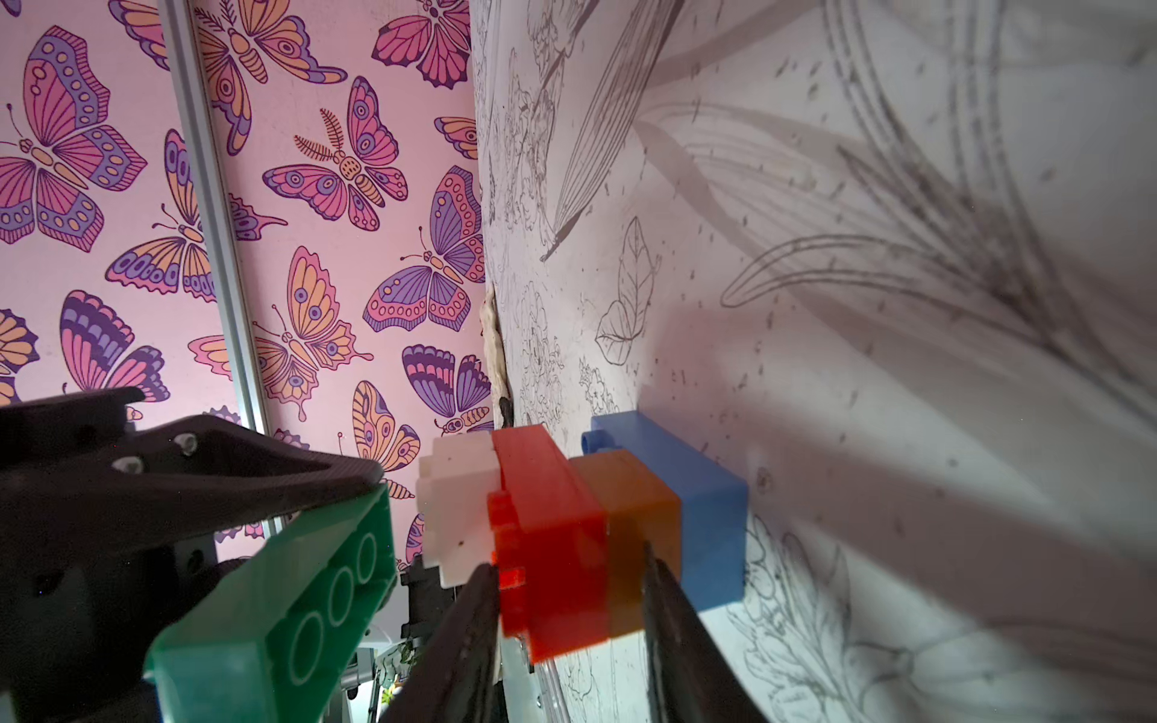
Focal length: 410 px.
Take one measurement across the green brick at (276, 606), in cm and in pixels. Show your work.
Actual size: about 3.3 cm
Edges: (241, 565), (339, 679)
Apparent size = sqrt((339 - 241)^2 + (679 - 565)^2) = 150 px
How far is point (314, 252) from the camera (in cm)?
65.5
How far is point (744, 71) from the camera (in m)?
0.093
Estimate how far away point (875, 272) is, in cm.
6.9
